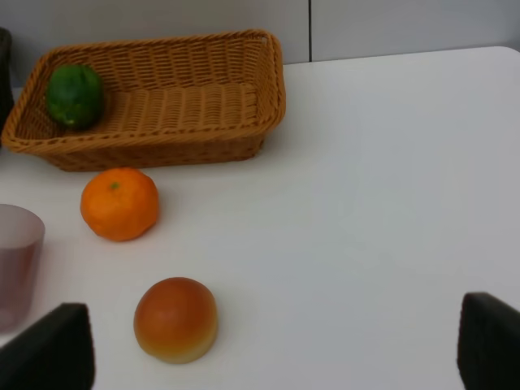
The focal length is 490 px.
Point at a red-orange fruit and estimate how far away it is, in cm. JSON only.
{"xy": [176, 319], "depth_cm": 36.9}
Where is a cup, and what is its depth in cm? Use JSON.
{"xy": [16, 260], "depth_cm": 42.7}
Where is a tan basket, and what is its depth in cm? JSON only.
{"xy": [147, 146], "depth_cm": 50.3}
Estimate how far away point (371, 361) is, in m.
0.379
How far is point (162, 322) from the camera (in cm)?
36.9
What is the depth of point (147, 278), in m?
0.452
